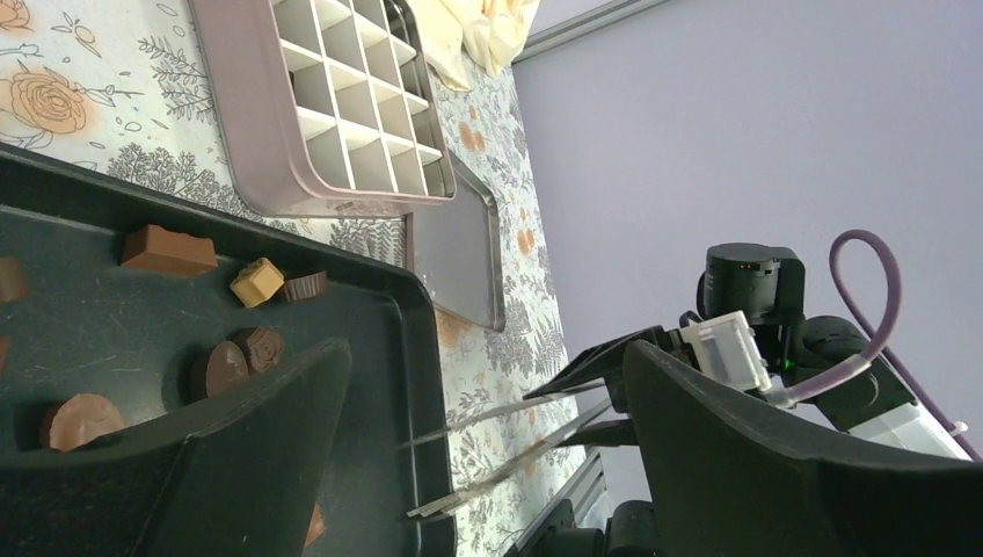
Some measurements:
the black tray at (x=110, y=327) lateral side vs the fingertips ... Left.
estimated depth of the black tray ... 218 millimeters.
